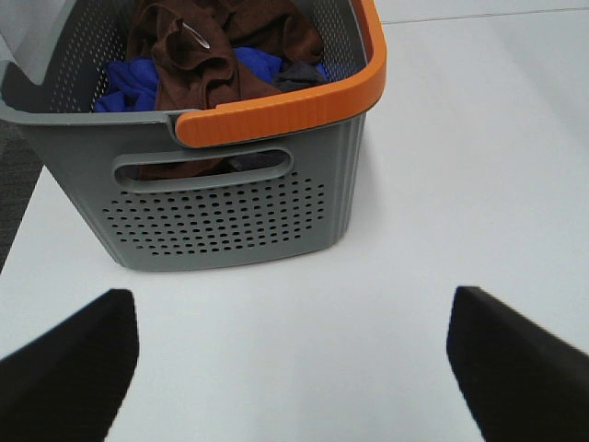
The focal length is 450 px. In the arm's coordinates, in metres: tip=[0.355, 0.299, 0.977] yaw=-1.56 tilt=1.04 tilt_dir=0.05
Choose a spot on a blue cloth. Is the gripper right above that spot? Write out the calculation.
Blue cloth: at (133, 78)
Going straight down, the gripper lands: below the picture
Gap right in the picture ~ -0.168 m
Gap up in the picture ~ 0.338 m
Picture right, in the arm's axes = (cos(yaw), sin(yaw)) = (cos(-1.56), sin(-1.56)) = (0.011, -1.000)
Picture up, in the arm's axes = (-sin(yaw), cos(yaw)) = (1.000, 0.011)
Move = gap right * picture right + gap up * picture up = -0.168 * (0.011, -1.000) + 0.338 * (1.000, 0.011) = (0.336, 0.172) m
Goal = tip + move = (0.355, 0.299) + (0.336, 0.172) = (0.691, 0.471) m
Distance to move = sqrt(0.336**2 + 0.172**2) = 0.377 m
Lined up (within 0.02 m)? 0.377 >= 0.02, so no
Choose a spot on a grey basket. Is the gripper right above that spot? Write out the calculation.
Grey basket: at (287, 209)
Going straight down, the gripper lands: below the picture
Gap right in the picture ~ -0.010 m
Gap up in the picture ~ 0.171 m
Picture right, in the arm's axes = (cos(yaw), sin(yaw)) = (cos(-1.56), sin(-1.56)) = (0.011, -1.000)
Picture up, in the arm's axes = (-sin(yaw), cos(yaw)) = (1.000, 0.011)
Move = gap right * picture right + gap up * picture up = -0.010 * (0.011, -1.000) + 0.171 * (1.000, 0.011) = (0.171, 0.012) m
Goal = tip + move = (0.355, 0.299) + (0.171, 0.012) = (0.526, 0.311) m
Distance to move = sqrt(0.171**2 + 0.012**2) = 0.171 m
Lined up (within 0.02 m)? 0.171 >= 0.02, so no
